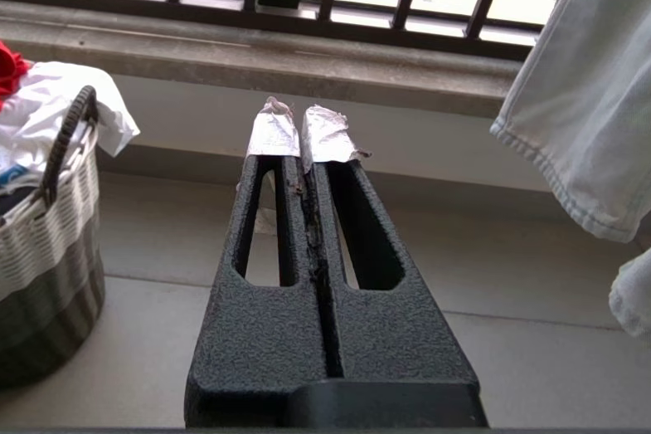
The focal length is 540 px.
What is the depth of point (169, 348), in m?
0.805
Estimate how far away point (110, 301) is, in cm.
85.4
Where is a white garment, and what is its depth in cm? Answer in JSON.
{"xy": [1, 150], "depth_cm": 61.3}
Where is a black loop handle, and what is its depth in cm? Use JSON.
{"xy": [81, 109], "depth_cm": 55.3}
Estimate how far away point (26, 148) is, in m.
0.595
